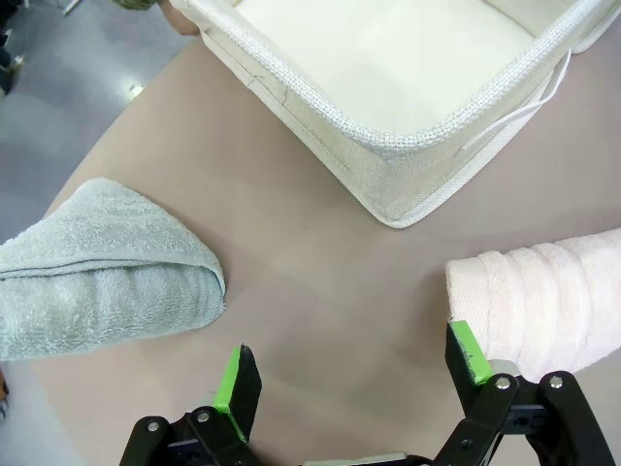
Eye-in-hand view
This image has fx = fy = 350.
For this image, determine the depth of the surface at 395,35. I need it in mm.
Approx. 254 millimetres
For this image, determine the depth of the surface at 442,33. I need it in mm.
Approx. 245 millimetres
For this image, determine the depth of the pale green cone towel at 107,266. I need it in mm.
Approx. 152 millimetres
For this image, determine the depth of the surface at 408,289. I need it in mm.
Approx. 237 millimetres
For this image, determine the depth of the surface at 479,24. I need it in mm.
Approx. 238 millimetres
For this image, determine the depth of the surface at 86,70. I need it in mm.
Approx. 1584 millimetres
